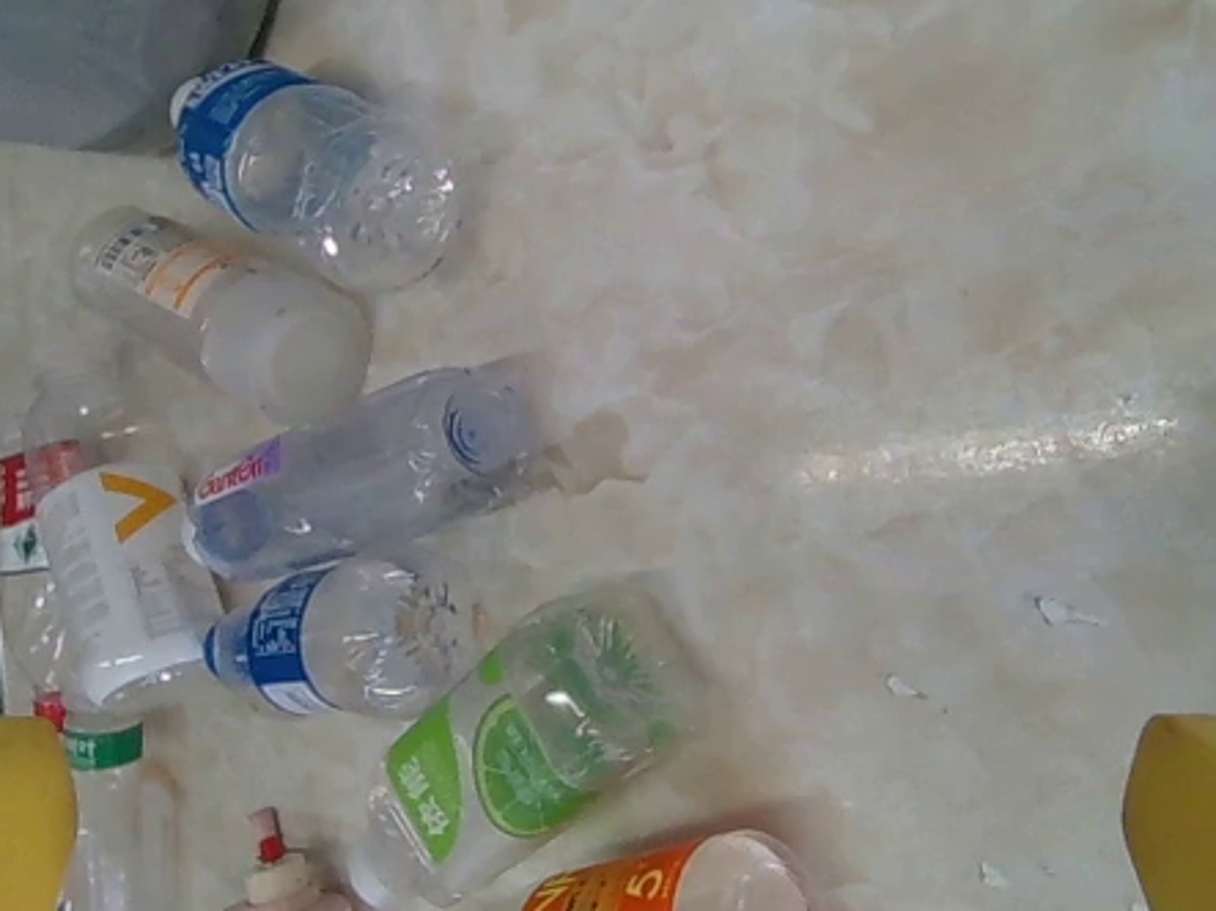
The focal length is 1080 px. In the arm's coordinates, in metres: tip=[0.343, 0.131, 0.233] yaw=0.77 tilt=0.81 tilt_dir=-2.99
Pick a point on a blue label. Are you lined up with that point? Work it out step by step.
Blue label: at (218, 105)
Where the gripper would land, going straight down: (1177, 494)
Offset right in the image ≈ -0.314 m
Offset up in the image ≈ 0.129 m
Image right, in the arm's axes = (cos(yaw), sin(yaw)) = (cos(0.77), sin(0.77)) = (0.718, 0.696)
Image up, in the arm's axes = (-sin(yaw), cos(yaw)) = (-0.696, 0.718)
Move = offset right · image right + offset up · image up = -0.314 · (0.718, 0.696) + 0.129 · (-0.696, 0.718) = (-0.315, -0.126) m
New position = tip + move = (0.343, 0.131) + (-0.315, -0.126) = (0.028, 0.005) m
Length of the move = √((-0.315)² + (-0.126)²) = 0.339 m
Lined up (within 0.02 m)? 0.339 ≥ 0.02, so no
